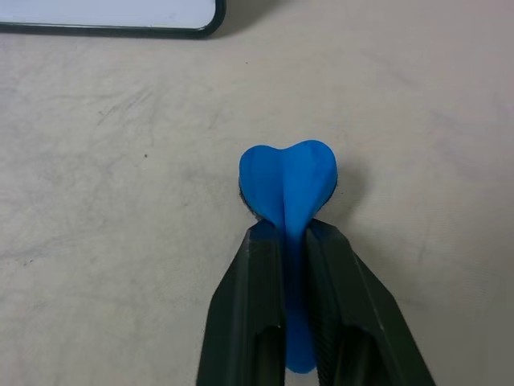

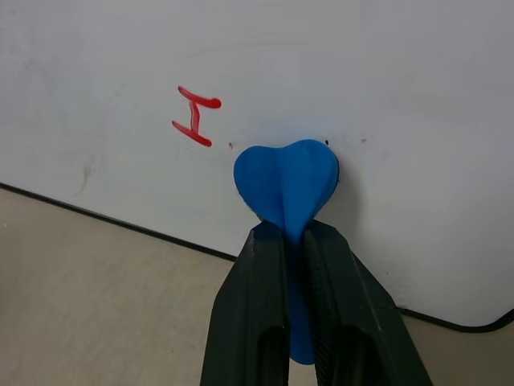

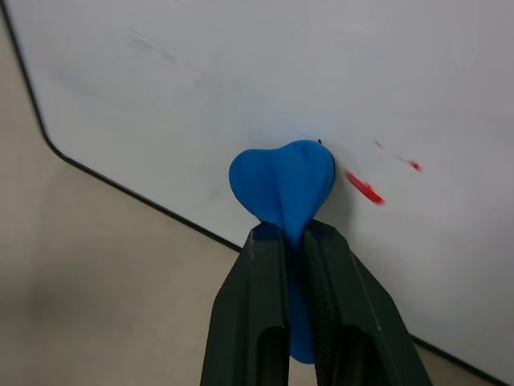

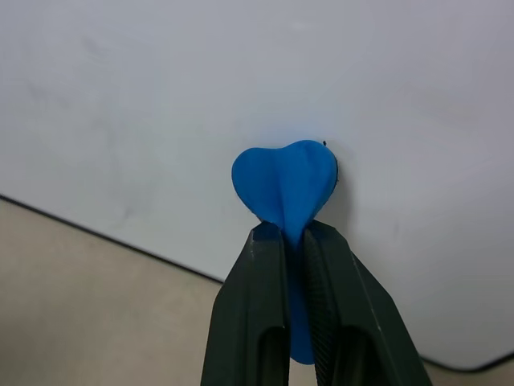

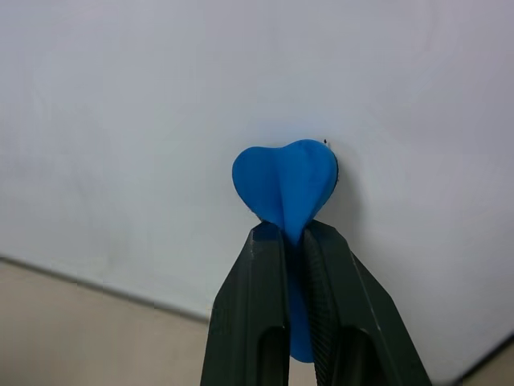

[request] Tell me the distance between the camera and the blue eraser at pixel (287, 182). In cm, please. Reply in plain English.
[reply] Looks like 9.6 cm.
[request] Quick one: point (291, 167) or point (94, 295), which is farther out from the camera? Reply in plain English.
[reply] Point (94, 295) is further away.
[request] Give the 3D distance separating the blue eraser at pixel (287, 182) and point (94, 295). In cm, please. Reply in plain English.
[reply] My estimate is 15.4 cm.
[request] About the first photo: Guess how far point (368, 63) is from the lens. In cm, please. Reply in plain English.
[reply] I'd say 14.5 cm.
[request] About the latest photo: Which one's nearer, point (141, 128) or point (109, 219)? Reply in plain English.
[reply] It looks like point (141, 128) is nearer.
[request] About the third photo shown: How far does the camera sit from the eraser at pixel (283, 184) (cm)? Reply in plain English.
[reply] Around 9.7 cm.
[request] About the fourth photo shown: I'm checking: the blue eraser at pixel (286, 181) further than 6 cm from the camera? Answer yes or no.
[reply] Yes.
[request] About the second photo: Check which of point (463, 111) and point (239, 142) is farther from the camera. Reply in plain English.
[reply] Point (239, 142), it's more distant.
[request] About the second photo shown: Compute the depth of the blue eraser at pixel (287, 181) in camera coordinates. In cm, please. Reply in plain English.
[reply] Roughly 9.9 cm.
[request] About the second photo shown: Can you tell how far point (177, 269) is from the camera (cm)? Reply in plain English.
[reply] The camera is 16.2 cm from point (177, 269).
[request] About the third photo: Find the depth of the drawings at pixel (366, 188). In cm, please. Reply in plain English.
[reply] Maybe 10.4 cm.
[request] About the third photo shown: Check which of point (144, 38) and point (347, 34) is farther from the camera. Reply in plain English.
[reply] I think point (144, 38).
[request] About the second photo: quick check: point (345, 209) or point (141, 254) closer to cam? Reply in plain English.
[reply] Point (345, 209).
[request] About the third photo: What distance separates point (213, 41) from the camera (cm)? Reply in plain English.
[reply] Depth: 10.1 cm.
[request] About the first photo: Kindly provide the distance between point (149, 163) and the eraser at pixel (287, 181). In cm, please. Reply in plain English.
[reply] Somewhere around 5.8 cm.
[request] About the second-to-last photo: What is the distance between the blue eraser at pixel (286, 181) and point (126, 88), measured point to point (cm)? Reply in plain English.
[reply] The distance is about 6.8 cm.
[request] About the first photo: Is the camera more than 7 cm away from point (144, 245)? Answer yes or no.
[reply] Yes.
